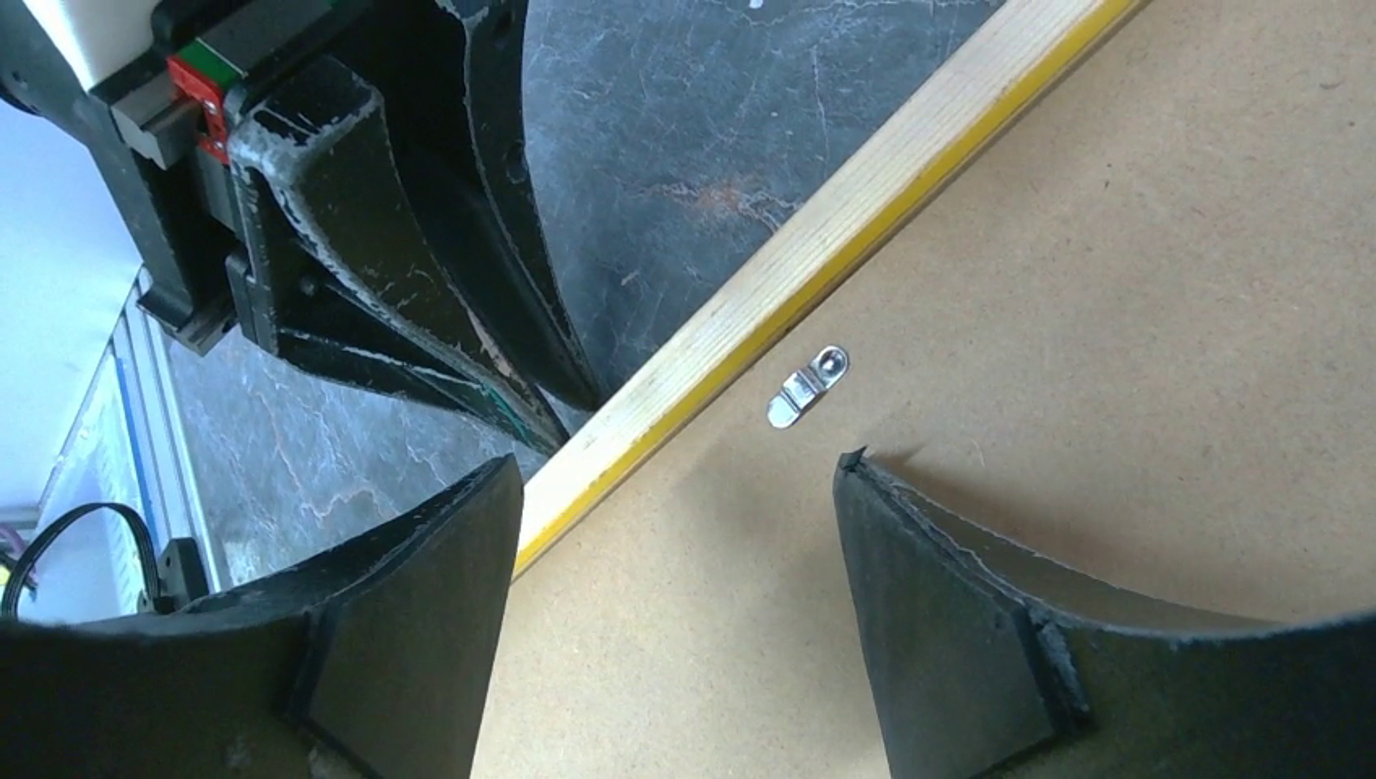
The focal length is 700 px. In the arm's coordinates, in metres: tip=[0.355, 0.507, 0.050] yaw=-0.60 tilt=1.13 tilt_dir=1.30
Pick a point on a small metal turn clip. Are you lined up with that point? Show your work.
Small metal turn clip: at (808, 387)
Spot straight below the gripper: (741, 473)
Gap right in the image ≈ 0.018 m
Gap up in the image ≈ 0.020 m
Image right, in the arm's axes = (cos(yaw), sin(yaw)) = (cos(-0.60), sin(-0.60)) = (0.825, -0.565)
Image up, in the arm's axes = (-sin(yaw), cos(yaw)) = (0.565, 0.825)
Move = gap right · image right + gap up · image up = 0.018 · (0.825, -0.565) + 0.020 · (0.565, 0.825) = (0.026, 0.006) m
Target = tip + move = (0.355, 0.507) + (0.026, 0.006) = (0.381, 0.513) m
Distance to move = √(0.026² + 0.006²) = 0.027 m
Lined up (within 0.02 m)? 0.027 ≥ 0.02, so no
